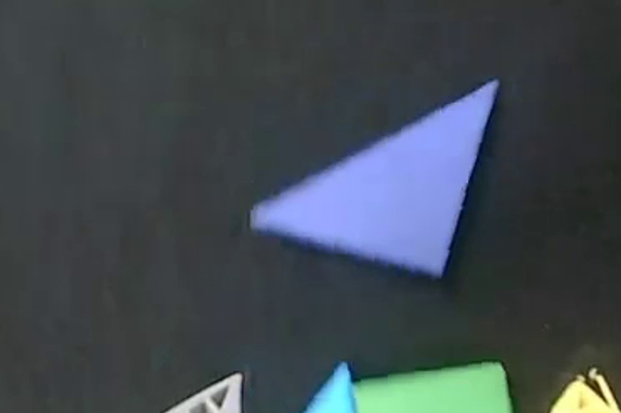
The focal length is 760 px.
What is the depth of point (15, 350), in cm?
18.8
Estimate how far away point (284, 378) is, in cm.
18.2
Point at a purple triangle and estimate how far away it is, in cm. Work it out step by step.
Position in the image: (386, 205)
Endpoints: (370, 146), (438, 274)
Size in pixels = sqrt((438 - 370)**2 + (274 - 146)**2) = 145 px
Real size ~ 3.3 cm
Depth = focal length * real size / size in pixels = 760 * 3.3 / 145 = 17.3 cm
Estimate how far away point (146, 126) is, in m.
0.187
